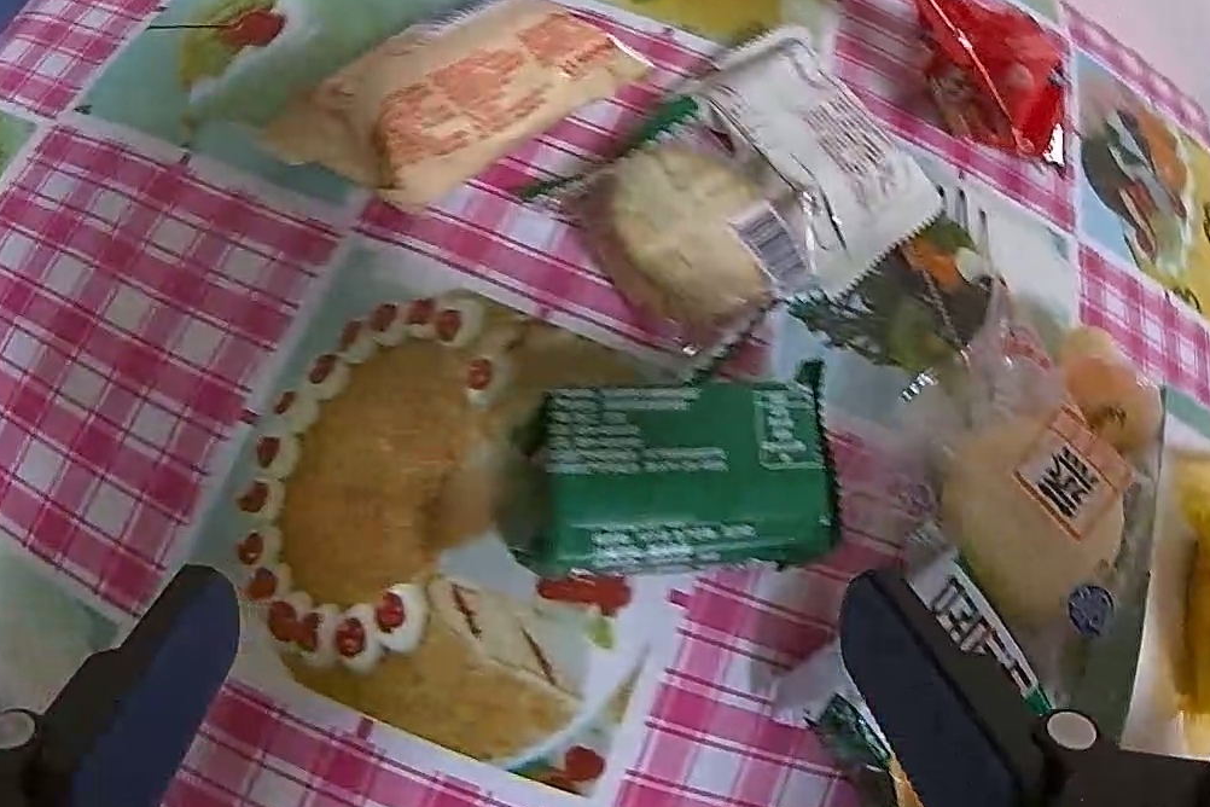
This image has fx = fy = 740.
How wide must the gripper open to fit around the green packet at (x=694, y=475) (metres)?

0.042

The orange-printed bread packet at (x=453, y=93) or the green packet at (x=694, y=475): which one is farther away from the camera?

orange-printed bread packet

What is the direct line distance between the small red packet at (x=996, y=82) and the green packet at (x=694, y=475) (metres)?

0.179

